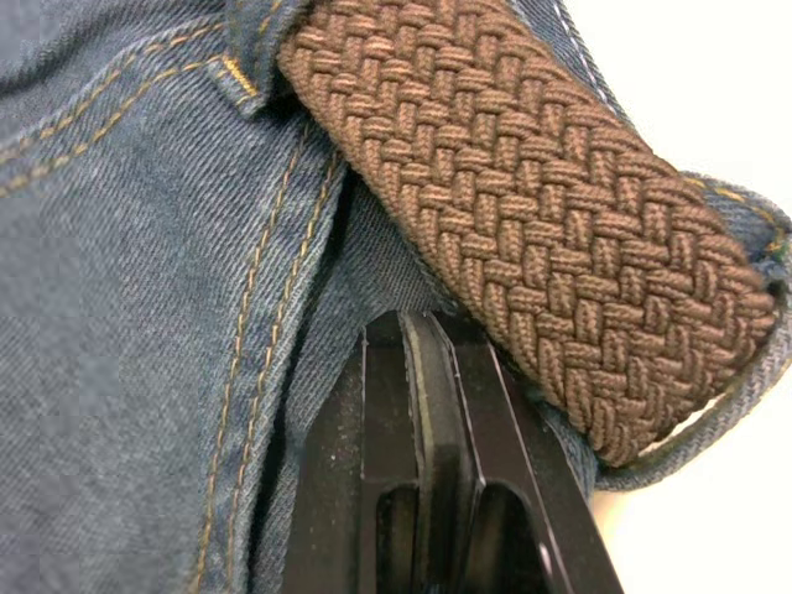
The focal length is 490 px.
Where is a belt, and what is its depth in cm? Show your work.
Location: (533, 234)
Opposite edges: (436, 273), (613, 114)
Apparent size = sqrt((613 - 436)^2 + (273 - 114)^2) = 238 px
True size: about 3.5 cm
Depth = focal length * true size / apparent size = 490 * 3.5 / 238 = 7.2 cm
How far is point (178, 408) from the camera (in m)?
0.087
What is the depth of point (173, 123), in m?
0.090
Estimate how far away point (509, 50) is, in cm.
7.4
